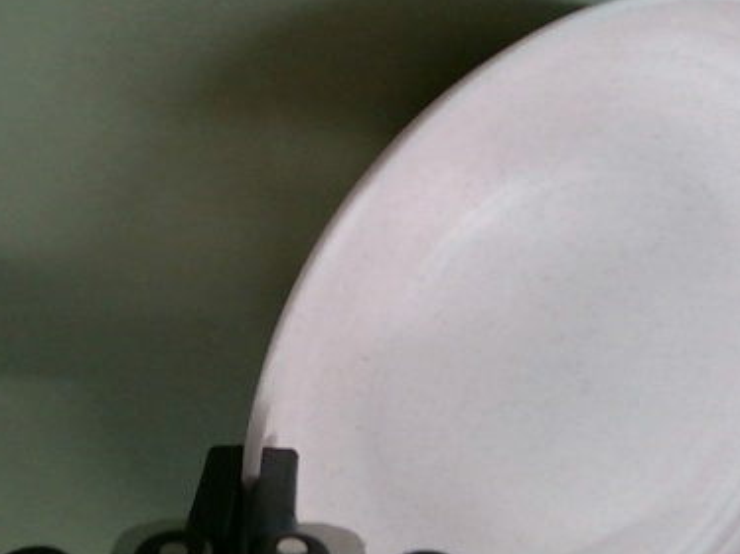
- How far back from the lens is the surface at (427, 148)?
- 0.157 m.
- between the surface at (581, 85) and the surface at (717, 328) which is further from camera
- The surface at (717, 328).
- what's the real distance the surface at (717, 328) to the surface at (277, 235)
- 0.120 m.
